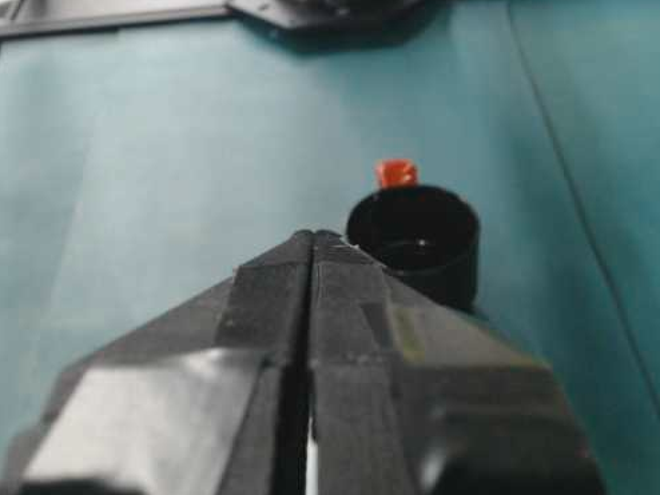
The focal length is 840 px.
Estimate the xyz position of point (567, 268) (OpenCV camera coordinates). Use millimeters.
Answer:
(142, 13, 496)

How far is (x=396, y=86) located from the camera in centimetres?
66.7

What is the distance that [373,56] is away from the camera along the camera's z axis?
704 mm

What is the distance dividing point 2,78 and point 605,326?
555 millimetres

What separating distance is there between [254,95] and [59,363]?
0.29 meters

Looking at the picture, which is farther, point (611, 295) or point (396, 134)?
point (396, 134)

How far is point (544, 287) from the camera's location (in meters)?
0.49

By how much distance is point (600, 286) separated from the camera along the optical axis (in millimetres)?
483

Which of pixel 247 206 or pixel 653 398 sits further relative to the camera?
pixel 247 206

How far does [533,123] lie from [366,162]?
128mm

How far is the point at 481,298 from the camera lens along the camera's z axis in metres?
0.48

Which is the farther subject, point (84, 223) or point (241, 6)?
point (241, 6)

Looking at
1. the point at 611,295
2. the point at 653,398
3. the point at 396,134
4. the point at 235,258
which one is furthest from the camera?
the point at 396,134

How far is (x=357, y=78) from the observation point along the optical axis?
2.235 feet

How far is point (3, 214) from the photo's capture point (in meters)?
0.59

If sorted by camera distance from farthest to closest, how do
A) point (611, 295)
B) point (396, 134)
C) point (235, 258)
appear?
1. point (396, 134)
2. point (235, 258)
3. point (611, 295)

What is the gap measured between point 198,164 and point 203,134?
0.04m

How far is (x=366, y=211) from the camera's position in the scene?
0.46 meters

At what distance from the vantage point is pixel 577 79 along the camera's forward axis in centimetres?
65.1

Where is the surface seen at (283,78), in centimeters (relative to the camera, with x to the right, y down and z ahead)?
(-3.8, -13.9, 69.2)

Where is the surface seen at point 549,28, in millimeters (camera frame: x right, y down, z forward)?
(189, -189, 715)

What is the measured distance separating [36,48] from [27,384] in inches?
16.29

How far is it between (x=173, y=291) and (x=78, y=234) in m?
0.10
